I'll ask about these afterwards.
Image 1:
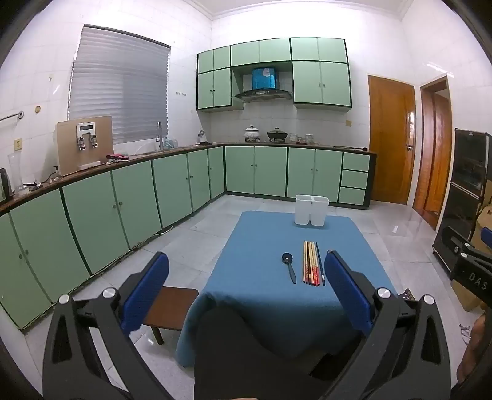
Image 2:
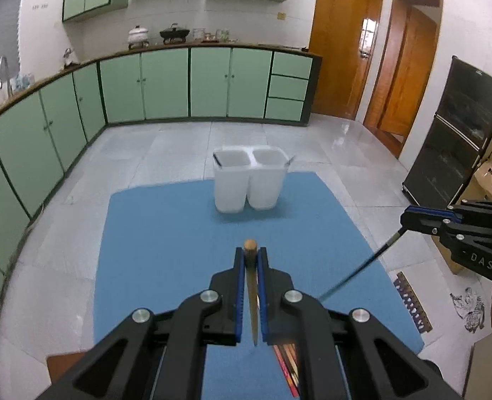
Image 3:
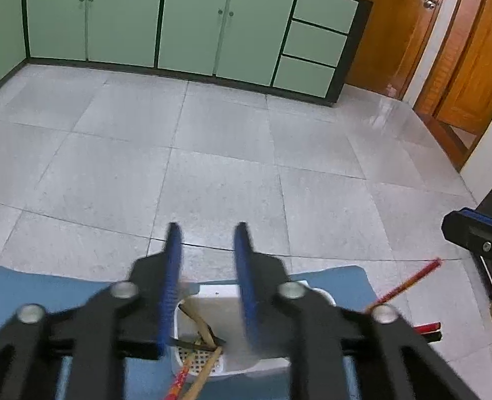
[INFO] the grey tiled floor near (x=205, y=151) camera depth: 1.4 metres
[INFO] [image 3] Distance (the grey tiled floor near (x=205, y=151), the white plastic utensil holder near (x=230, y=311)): 1.2 metres
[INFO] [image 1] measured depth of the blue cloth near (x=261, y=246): 0.7 metres
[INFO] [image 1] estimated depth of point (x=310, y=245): 0.7 metres
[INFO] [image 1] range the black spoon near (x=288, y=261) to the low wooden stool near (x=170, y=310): 0.5 metres
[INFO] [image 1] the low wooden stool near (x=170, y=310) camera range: 0.7 metres
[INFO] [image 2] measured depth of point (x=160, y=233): 0.4 metres
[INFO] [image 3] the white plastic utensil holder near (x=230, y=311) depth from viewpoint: 0.3 metres
